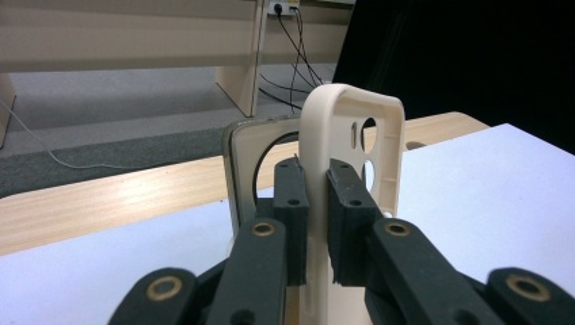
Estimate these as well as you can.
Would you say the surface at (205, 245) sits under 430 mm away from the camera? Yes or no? yes
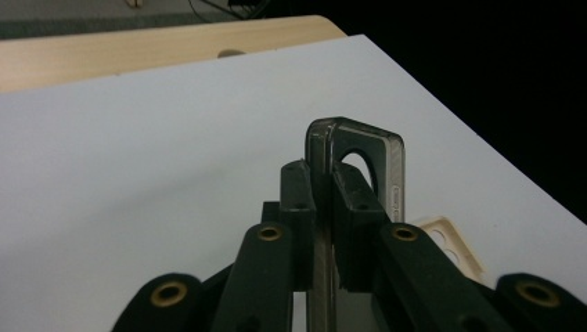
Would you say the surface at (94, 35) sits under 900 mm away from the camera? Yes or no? yes
